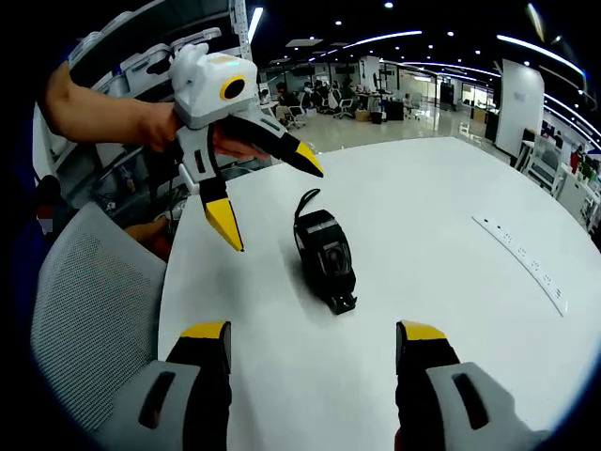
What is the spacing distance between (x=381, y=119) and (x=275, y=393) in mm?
5073

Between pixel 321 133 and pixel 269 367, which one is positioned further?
pixel 321 133

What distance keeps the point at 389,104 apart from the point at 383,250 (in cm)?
516.6

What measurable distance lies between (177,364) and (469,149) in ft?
3.246

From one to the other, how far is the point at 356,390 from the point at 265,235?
267 millimetres

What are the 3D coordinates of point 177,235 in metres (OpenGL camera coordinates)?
(-0.291, -0.010, -0.372)

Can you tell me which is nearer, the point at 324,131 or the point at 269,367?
the point at 269,367

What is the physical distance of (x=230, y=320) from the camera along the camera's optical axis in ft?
0.709

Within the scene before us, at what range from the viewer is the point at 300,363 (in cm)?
17.1

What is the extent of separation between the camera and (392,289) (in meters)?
0.223

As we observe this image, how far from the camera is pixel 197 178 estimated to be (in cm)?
15.2

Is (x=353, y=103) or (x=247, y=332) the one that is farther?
(x=353, y=103)

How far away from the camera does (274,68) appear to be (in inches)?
181.11

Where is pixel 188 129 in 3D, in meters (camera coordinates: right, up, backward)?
(-0.116, 0.098, -0.149)

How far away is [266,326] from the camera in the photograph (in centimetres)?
20.8

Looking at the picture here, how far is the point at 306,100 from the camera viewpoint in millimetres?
4867

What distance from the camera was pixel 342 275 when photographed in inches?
8.03

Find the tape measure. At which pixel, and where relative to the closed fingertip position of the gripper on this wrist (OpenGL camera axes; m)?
(326,252), offset (0.013, 0.040, -0.069)
